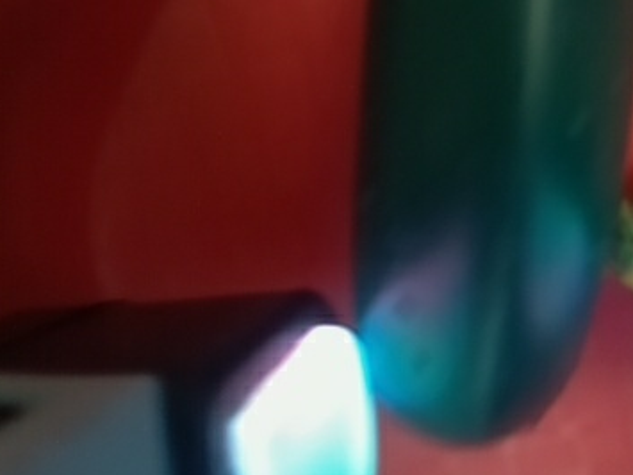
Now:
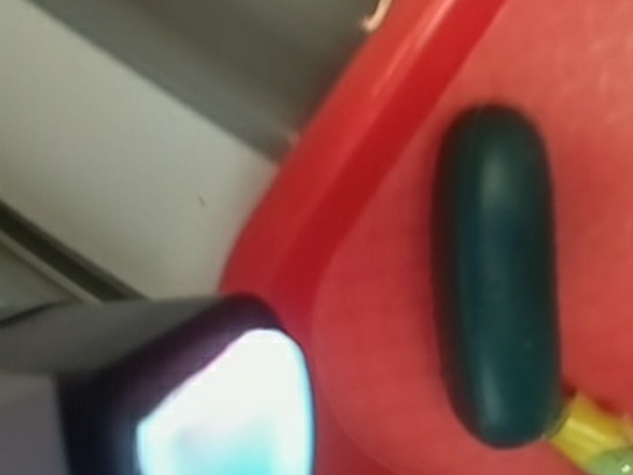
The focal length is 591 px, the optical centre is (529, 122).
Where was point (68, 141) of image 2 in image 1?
out of view
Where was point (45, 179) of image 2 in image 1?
out of view
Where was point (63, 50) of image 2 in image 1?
out of view
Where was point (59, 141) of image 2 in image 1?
out of view
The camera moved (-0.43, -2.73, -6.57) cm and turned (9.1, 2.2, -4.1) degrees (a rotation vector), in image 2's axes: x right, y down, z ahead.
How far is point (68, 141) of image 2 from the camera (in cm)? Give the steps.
In image 1: out of view, so can't triangulate
Depth: about 13.2 cm
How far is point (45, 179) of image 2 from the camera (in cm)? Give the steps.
In image 1: out of view, so can't triangulate
Depth: about 13.1 cm
